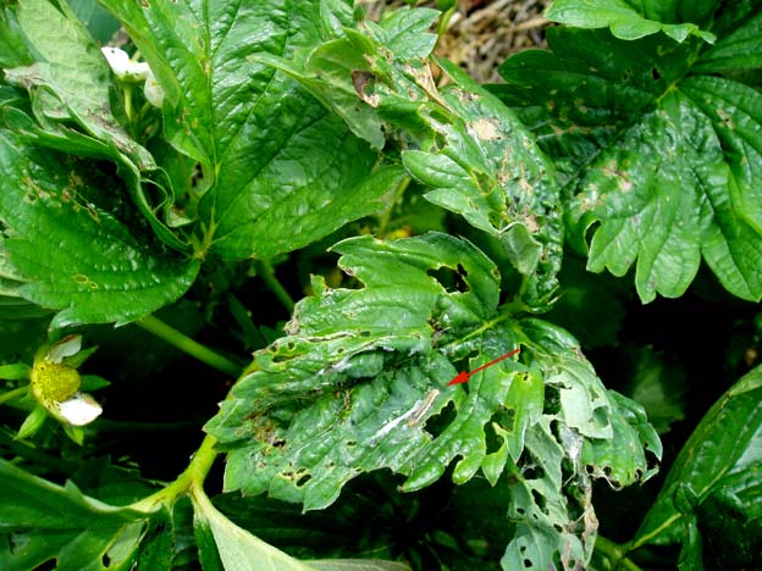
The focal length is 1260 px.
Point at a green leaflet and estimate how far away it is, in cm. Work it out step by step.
Location: (408, 402)
Edge pixels: (250, 369), (657, 438)
Apparent size = sqrt((657 - 250)^2 + (438 - 369)^2) = 413 px
Real size ≈ 8.1 cm
Depth = focal length * real size / apparent size = 1260 * 8.1 / 413 = 24.7 cm
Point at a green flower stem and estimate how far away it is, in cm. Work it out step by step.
Location: (188, 345)
Edge pixels: (138, 320), (239, 373)
Apparent size = sqrt((239 - 138)^2 + (373 - 320)^2) = 114 px
Real size ≈ 2.5 cm
Depth = focal length * real size / apparent size = 1260 * 2.5 / 114 = 27.6 cm
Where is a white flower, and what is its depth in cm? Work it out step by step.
Location: (62, 383)
Edge pixels: (48, 347), (77, 425)
Apparent size = sqrt((77 - 48)^2 + (425 - 347)^2) = 83 px
Real size ≈ 1.7 cm
Depth = focal length * real size / apparent size = 1260 * 1.7 / 83 = 25.8 cm
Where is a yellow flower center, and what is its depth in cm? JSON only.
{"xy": [54, 382], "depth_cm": 24.9}
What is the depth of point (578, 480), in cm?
25.2
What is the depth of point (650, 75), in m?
0.300
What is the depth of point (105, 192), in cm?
25.8
